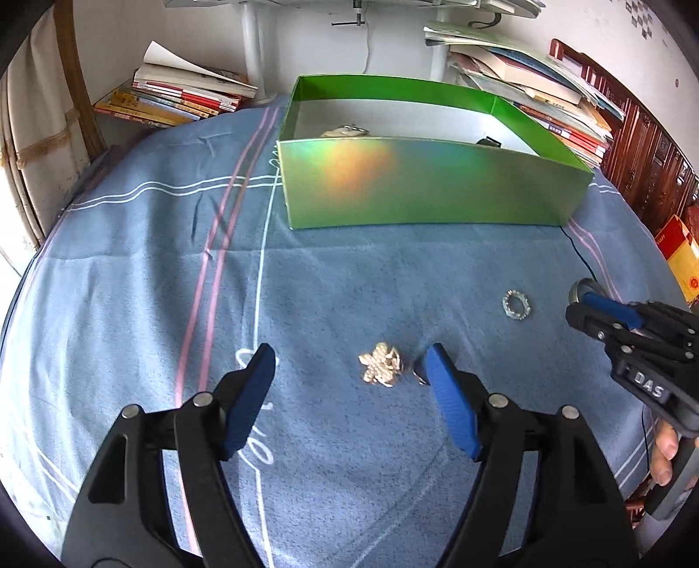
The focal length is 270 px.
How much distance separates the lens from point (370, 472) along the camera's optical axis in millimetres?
104

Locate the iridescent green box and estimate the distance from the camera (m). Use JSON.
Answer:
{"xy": [428, 187], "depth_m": 0.171}

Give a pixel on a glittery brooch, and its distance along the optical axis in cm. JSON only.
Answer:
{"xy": [380, 368], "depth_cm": 12.7}

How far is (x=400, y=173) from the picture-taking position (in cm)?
16.1

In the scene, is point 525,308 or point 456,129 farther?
point 456,129

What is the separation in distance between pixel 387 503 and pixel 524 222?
242 millimetres

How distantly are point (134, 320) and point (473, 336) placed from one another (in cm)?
22.8

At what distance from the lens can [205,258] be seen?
0.179 metres

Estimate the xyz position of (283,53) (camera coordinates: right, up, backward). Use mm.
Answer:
(-132, 448, -385)

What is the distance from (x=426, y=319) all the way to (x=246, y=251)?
5.18 inches

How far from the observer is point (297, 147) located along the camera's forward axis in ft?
0.459

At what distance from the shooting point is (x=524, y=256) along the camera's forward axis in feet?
0.617

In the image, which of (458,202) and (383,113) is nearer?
(458,202)

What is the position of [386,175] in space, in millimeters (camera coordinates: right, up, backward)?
(24, 65, -162)

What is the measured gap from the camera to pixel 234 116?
0.333m

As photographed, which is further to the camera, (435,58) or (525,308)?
(435,58)

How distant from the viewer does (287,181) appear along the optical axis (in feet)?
0.521

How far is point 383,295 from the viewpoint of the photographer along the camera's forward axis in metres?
0.165

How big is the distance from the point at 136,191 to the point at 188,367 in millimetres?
245
